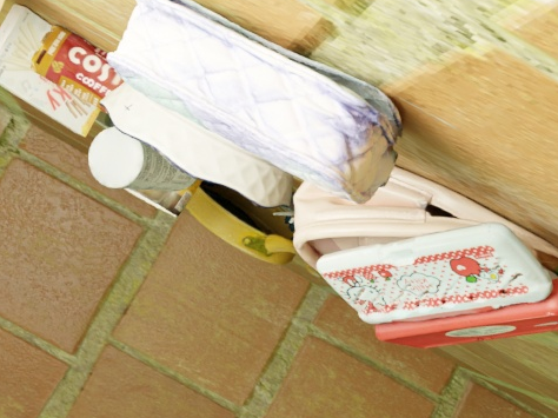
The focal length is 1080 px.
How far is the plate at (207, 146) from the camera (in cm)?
103.3
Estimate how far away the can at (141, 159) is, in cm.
107.0
